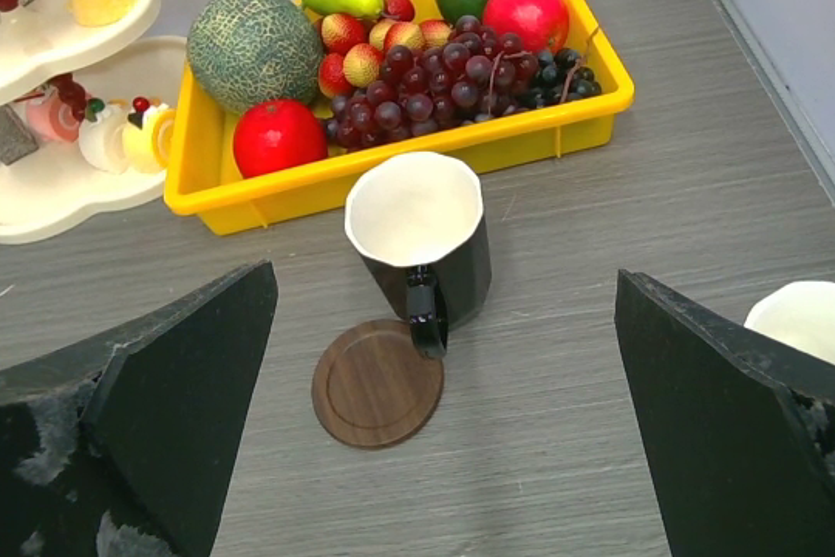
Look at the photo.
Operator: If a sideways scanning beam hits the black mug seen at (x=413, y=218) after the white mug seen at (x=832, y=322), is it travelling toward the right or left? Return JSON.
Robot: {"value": "left"}
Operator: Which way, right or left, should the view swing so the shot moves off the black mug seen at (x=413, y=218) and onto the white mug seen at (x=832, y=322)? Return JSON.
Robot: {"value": "right"}
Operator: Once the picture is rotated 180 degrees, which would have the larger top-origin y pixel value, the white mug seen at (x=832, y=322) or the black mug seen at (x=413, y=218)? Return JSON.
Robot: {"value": "the black mug"}
